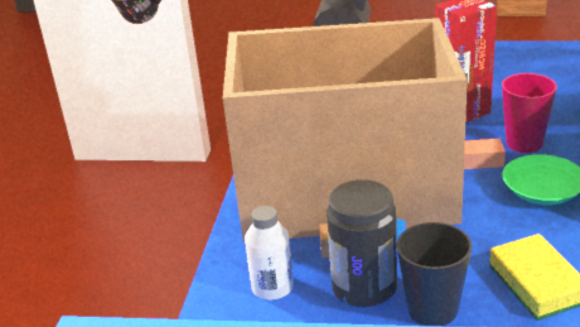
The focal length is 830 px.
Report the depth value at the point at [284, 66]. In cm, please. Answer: 120.9 centimeters
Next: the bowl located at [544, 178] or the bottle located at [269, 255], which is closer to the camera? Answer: The bottle
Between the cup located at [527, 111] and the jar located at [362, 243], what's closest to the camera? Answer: The jar
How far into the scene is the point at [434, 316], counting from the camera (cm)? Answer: 95.4 centimeters
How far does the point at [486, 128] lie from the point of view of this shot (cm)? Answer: 134.4 centimeters
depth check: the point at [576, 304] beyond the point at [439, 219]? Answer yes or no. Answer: No
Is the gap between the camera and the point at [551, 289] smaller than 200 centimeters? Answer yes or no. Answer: Yes
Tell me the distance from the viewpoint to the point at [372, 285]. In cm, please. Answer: 98.2 centimeters
